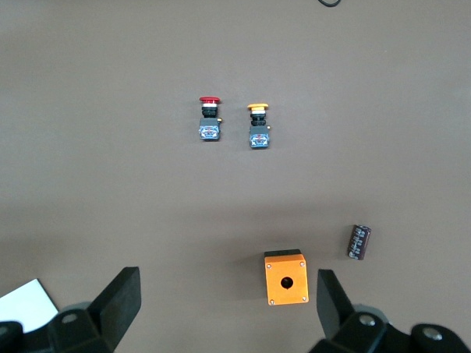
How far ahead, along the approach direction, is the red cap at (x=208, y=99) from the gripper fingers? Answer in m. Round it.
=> approximately 0.41 m
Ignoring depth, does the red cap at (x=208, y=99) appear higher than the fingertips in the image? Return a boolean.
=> true
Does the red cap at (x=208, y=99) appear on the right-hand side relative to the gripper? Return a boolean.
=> false
